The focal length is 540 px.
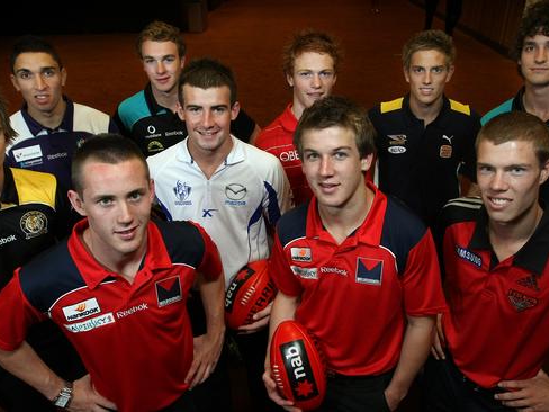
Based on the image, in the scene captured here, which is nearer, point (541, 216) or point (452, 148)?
point (541, 216)

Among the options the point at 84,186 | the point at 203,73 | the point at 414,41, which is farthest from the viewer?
the point at 414,41

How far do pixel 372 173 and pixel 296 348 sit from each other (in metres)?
1.61

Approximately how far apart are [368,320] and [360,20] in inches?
566

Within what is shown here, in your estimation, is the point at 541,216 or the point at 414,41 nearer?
the point at 541,216

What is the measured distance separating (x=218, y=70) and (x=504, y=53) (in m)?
10.3

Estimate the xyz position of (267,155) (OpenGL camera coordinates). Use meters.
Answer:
(-0.04, 0.29, -3.07)

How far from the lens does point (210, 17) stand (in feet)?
54.6

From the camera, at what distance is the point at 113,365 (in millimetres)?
2291

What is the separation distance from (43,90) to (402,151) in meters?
2.35

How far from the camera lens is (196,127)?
288cm

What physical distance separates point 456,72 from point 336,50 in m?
7.30

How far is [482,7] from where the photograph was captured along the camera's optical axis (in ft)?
42.2

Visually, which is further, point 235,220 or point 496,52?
point 496,52

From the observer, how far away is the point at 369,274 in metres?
2.28

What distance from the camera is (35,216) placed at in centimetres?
268

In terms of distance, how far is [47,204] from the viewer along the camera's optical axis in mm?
2737

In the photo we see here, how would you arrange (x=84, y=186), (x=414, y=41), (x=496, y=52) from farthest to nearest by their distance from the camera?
(x=496, y=52) > (x=414, y=41) > (x=84, y=186)

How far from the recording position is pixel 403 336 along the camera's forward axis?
99.3 inches

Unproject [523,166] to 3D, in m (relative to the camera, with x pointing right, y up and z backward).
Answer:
(1.01, 0.16, -2.19)

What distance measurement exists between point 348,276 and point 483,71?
9.20 metres

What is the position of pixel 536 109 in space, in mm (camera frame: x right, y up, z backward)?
(1537, 565, -3170)

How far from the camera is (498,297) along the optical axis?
2.29 m
